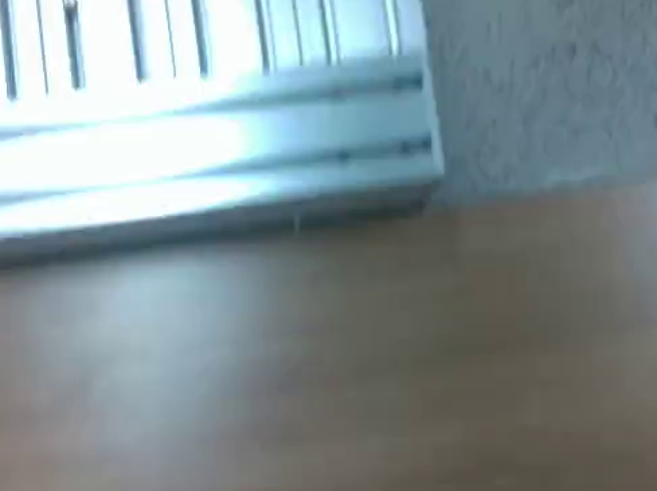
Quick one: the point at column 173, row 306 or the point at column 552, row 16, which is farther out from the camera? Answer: The point at column 552, row 16
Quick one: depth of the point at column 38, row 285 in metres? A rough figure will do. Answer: About 0.43 m
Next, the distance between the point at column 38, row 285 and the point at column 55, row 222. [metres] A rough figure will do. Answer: About 0.07 m
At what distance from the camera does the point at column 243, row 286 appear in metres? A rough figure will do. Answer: About 0.43 m
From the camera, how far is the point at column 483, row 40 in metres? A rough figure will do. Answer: About 1.22 m
